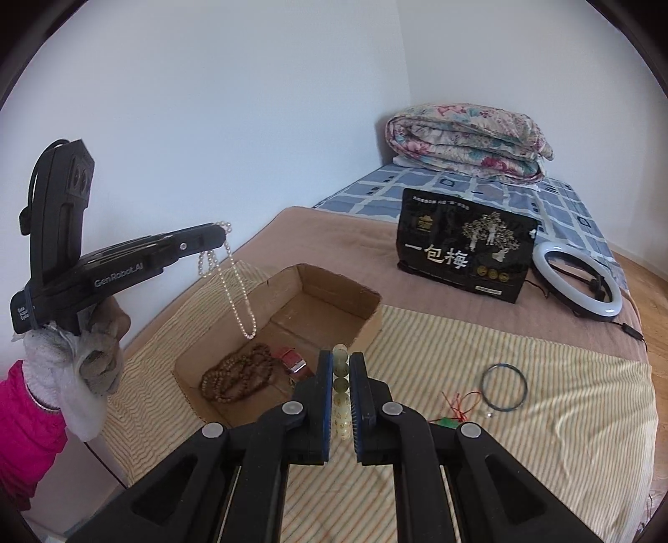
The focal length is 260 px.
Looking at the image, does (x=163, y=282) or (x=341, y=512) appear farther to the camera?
(x=163, y=282)

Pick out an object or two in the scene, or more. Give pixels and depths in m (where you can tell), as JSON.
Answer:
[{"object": "cord", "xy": [459, 407]}, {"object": "bead string", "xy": [238, 376]}, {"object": "bangle", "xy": [504, 388]}, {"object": "cloth", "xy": [564, 438]}, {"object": "watch", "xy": [292, 361], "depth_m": 0.276}, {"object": "box", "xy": [334, 289], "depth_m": 0.395}]

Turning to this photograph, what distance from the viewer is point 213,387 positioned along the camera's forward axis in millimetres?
307

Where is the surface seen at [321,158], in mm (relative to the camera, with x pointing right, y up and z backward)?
(-47, 443, -777)

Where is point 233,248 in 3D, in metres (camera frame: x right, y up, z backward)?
(-0.261, 0.109, -0.615)

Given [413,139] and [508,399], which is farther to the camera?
[413,139]

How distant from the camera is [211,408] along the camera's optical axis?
0.932 feet

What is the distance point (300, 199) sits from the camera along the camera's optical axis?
0.766 m

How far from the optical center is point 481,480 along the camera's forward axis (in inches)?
1.74

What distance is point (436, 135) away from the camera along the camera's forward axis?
2.911 ft

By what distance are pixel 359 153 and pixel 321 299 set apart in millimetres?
790

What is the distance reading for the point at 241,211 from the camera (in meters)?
0.602

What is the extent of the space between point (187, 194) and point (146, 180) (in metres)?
0.105

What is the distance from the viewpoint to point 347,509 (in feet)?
0.626

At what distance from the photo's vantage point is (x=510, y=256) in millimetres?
334

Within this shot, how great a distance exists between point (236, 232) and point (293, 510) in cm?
59.9

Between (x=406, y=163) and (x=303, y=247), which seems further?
(x=406, y=163)

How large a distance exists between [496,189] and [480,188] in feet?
0.229
